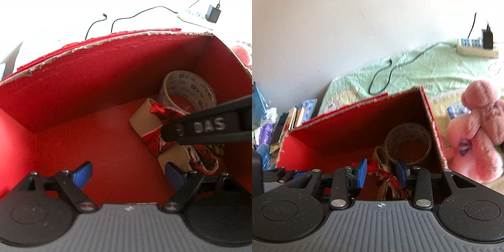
camera range gap the surface at (275, 65) over the surface at (468, 34)	10.6 cm
camera depth of the pale green sheet seen at (440, 66)	39.7 cm
relative depth the surface at (285, 143) wrt the surface at (419, 90)	6.5 cm
nearer to lens (the surface at (383, 195) / the plain white wall seen at (304, 39))	The surface at (383, 195)
camera-to-surface at (287, 139) distance	26.8 cm
range to the surface at (331, 16)	40.2 cm
